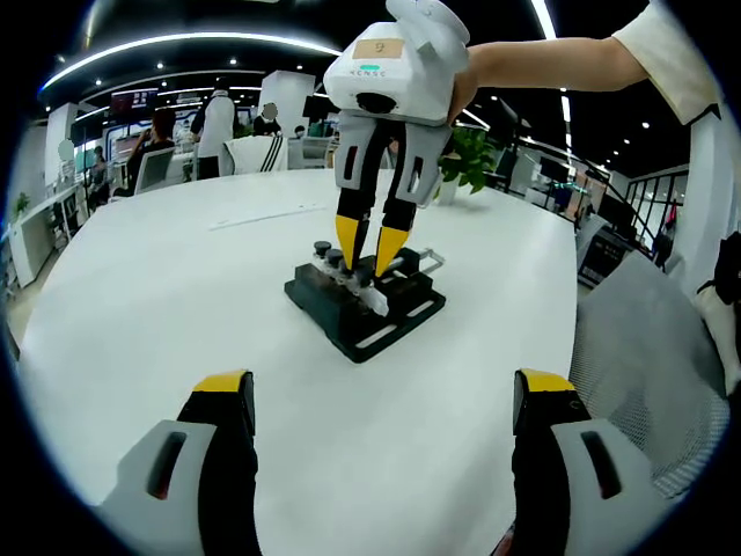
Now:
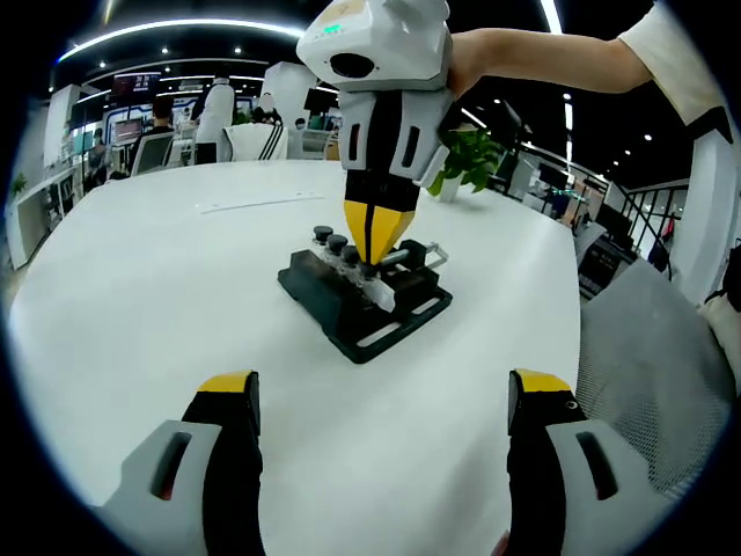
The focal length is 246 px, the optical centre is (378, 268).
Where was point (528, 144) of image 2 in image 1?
[528, 138]
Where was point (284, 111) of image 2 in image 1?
[283, 120]
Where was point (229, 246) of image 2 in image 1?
[238, 261]
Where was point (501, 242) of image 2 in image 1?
[499, 242]
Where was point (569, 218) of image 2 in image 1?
[572, 210]
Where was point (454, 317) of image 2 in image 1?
[450, 318]
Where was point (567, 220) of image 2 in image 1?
[571, 213]
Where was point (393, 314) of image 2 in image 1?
[388, 318]
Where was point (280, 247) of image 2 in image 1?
[285, 259]
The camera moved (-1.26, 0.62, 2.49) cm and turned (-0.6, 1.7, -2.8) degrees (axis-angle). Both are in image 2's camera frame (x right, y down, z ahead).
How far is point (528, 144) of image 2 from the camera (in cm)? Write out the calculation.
Same point in image 1: (528, 138)
Lens distortion: too large to triangulate
Depth ≈ 456.9 cm
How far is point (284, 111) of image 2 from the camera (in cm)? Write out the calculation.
Same point in image 1: (283, 120)
Lens distortion: too large to triangulate
Depth ≈ 387.2 cm
